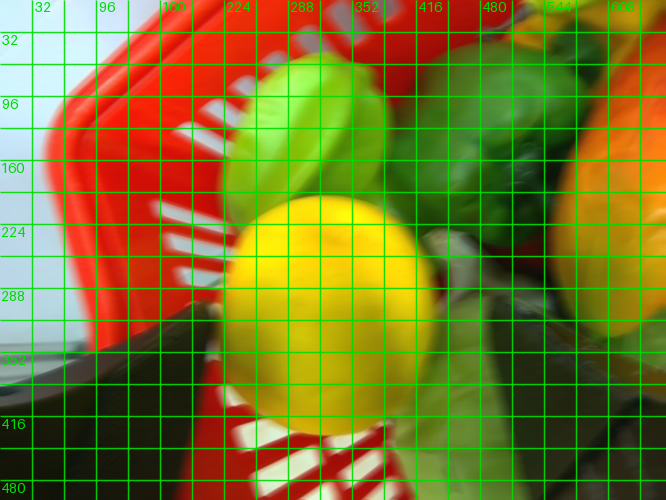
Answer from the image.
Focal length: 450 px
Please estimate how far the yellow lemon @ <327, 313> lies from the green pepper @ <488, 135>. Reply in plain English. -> Estimated: 0.079 m.
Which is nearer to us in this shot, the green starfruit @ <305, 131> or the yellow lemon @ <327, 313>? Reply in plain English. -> It's the yellow lemon.
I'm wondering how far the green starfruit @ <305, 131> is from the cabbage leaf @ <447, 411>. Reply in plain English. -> 0.106 m
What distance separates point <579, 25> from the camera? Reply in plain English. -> Roughly 0.171 m.
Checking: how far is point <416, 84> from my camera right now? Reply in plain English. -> 0.196 m from the camera.
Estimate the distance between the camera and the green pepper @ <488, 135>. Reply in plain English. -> Its depth is about 0.147 m.
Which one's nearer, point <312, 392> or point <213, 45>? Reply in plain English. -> That's point <312, 392>.
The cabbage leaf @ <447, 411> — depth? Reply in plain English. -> 0.142 m or so.
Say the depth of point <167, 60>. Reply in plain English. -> It's 0.160 m away.
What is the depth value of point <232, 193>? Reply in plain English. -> 0.189 m or so.
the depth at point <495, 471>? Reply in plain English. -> Point <495, 471> sits about 0.130 m away.
